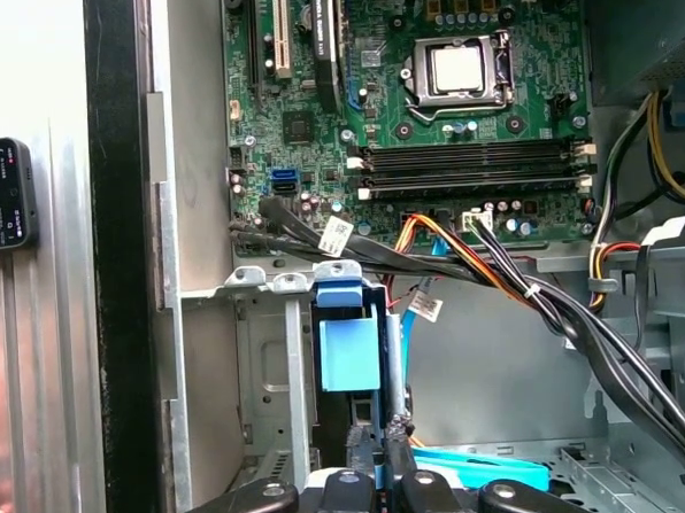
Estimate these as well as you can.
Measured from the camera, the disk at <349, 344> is 166 mm away.
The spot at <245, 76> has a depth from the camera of 315 mm.
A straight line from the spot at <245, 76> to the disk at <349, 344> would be 227 mm long.
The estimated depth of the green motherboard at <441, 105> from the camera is 307 mm.
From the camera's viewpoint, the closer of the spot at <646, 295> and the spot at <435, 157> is the spot at <646, 295>.
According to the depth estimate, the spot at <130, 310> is 151 mm from the camera.
